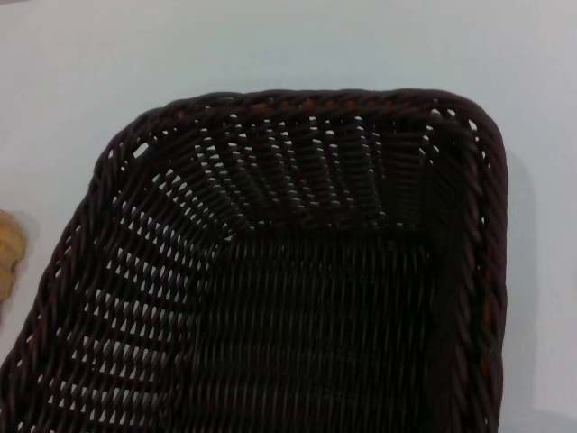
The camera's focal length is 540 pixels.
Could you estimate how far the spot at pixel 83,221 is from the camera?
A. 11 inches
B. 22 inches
A. 11 inches
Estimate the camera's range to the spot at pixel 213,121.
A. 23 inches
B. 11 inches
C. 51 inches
B. 11 inches
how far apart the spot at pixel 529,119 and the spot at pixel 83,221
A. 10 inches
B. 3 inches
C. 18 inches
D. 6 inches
A. 10 inches
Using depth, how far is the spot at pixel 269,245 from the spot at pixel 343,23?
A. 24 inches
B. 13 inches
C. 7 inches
C. 7 inches
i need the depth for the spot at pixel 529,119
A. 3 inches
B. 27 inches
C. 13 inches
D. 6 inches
C. 13 inches
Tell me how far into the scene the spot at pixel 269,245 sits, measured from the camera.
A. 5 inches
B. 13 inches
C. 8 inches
B. 13 inches
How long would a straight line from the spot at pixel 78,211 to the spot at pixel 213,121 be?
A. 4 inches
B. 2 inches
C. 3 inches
C. 3 inches
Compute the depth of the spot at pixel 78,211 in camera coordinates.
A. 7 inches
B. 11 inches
B. 11 inches
